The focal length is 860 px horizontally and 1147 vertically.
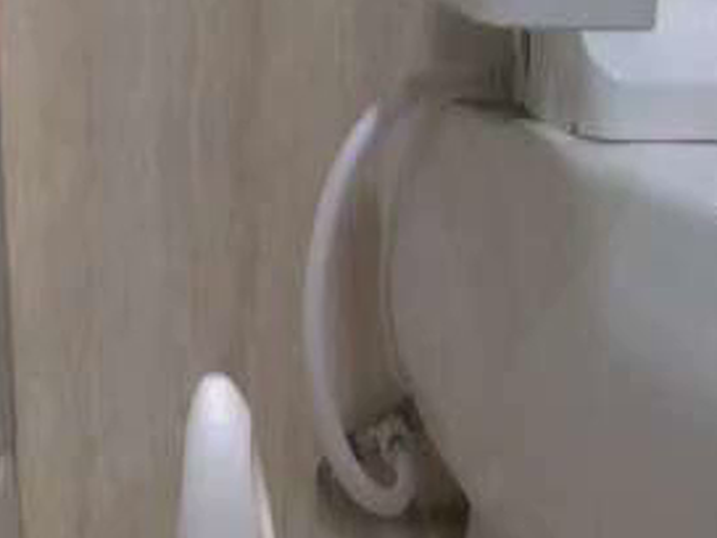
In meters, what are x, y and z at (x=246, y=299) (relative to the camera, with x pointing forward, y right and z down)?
(0.797, -0.110, 0.022)

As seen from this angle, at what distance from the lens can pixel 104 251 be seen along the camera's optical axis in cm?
76.6

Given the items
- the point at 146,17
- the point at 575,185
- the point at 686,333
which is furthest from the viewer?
the point at 146,17

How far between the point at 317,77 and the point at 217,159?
106 mm

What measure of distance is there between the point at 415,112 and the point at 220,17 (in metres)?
0.252

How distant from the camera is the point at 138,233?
0.769 m

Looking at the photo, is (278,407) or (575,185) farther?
(278,407)

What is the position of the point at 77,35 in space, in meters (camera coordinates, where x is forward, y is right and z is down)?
(0.747, -0.255, -0.158)

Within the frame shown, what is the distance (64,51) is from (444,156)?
15.18 inches

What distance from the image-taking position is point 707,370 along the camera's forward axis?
0.341 meters

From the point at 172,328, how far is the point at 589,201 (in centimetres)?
47.9

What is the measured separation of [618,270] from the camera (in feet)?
1.261

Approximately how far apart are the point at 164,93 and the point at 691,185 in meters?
0.513

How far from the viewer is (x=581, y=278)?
16.02 inches

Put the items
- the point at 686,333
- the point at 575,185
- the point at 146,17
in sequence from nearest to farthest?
1. the point at 686,333
2. the point at 575,185
3. the point at 146,17

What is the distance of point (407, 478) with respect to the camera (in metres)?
0.741

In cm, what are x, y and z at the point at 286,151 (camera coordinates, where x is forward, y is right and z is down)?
(78.5, -7.1, -8.0)

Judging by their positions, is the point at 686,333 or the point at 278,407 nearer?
the point at 686,333

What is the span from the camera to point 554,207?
0.426 metres

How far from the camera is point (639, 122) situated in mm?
420

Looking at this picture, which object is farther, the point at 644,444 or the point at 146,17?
the point at 146,17

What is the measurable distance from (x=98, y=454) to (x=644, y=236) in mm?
573

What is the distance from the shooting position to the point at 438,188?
0.559m
